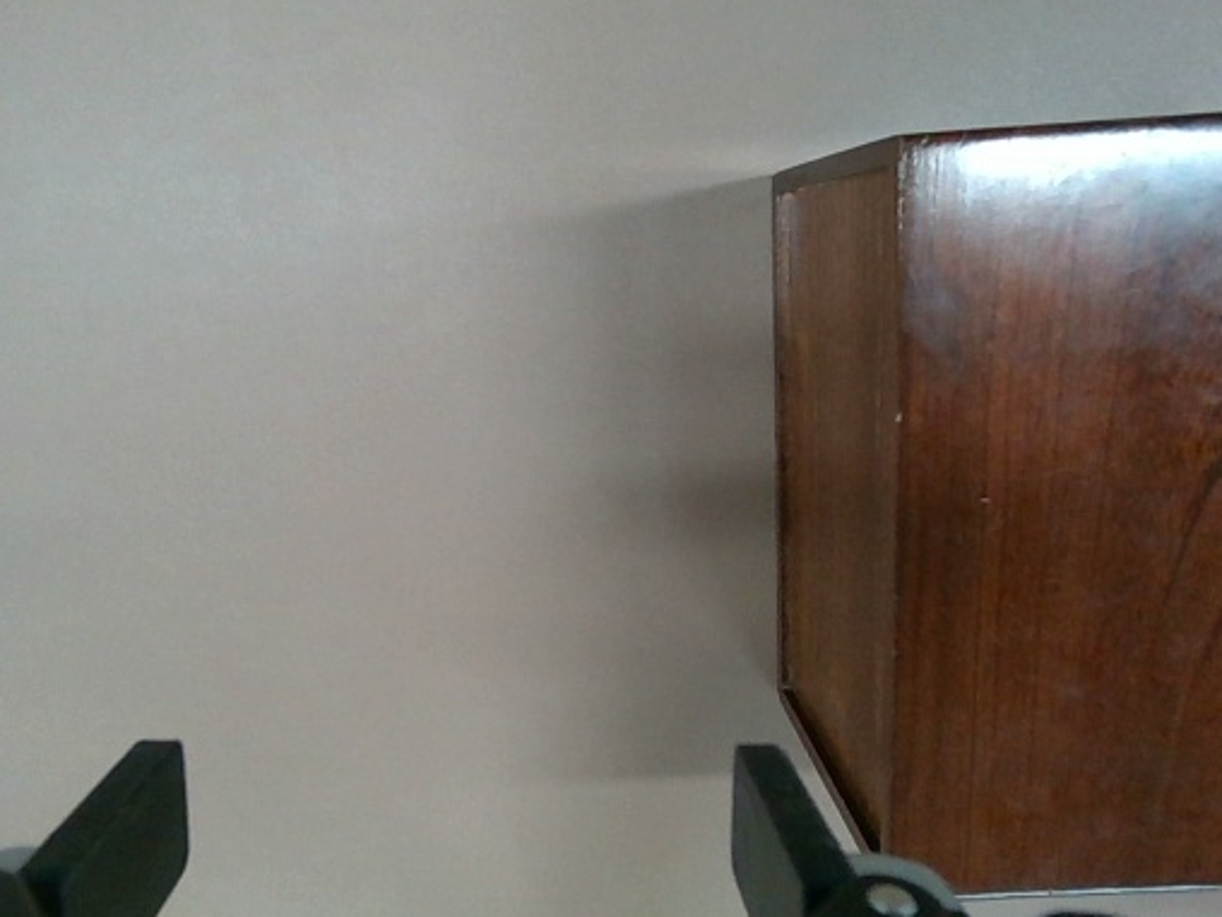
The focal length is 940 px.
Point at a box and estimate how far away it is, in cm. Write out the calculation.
Position in the image: (1064, 504)
Opposite edges: (1025, 129), (1037, 890)
Apparent size = √((1037 − 1025)² + (890 − 129)²) = 761 px
Physical size ≈ 34.3 cm
Distance from the camera = focal length × physical size / apparent size = 940 × 34.3 / 761 = 42.4 cm
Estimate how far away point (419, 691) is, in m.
0.65
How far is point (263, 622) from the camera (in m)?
0.65
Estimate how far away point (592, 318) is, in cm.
59.9
